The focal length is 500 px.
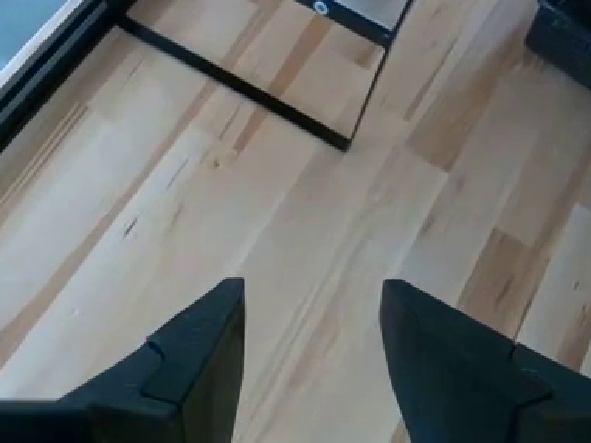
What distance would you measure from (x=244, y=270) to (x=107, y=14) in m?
0.220

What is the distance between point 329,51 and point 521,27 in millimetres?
164

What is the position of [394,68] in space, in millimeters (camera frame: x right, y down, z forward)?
(77, -119, 393)

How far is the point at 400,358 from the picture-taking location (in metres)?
0.094

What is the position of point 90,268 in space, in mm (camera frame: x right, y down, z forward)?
(-134, 31, 323)

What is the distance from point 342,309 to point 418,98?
17.3 cm

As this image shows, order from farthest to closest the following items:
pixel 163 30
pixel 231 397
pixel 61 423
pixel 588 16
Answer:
pixel 588 16, pixel 163 30, pixel 231 397, pixel 61 423

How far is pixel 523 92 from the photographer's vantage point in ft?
1.301

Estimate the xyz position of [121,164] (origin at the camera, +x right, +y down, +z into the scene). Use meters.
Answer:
(-0.122, -0.040, 0.346)

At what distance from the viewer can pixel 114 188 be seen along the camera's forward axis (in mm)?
341

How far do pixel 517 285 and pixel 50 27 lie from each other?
1.260 ft

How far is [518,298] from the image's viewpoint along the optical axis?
1.131 ft

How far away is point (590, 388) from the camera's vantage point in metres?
0.065

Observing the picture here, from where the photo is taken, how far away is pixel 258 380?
1.024 ft

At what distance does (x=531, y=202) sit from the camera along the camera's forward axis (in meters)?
0.368

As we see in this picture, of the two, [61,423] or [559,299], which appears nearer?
[61,423]

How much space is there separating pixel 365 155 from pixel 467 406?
0.306 m

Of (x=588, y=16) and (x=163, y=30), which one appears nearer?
(x=163, y=30)

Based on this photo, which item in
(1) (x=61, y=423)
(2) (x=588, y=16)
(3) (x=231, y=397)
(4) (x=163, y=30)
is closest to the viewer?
(1) (x=61, y=423)

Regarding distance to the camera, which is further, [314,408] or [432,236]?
[432,236]

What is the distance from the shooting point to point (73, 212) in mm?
333

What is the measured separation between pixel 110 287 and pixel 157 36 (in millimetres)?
194

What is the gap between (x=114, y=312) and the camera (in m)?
0.316
